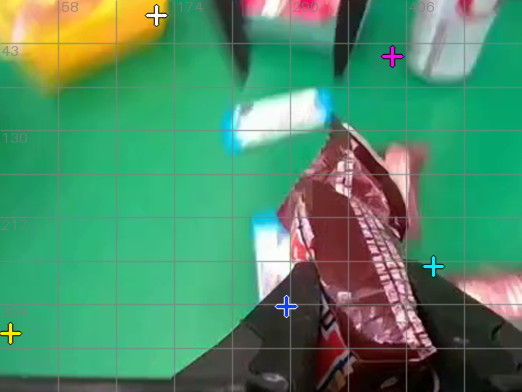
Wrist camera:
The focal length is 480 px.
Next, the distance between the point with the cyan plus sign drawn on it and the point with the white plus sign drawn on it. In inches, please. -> ~13.2 in
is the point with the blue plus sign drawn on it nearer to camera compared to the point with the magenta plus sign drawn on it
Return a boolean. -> true
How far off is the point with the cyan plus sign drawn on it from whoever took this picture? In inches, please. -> ~12.9 in
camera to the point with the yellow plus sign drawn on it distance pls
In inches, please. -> ~12.3 in
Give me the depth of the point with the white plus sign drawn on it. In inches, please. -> ~17.9 in
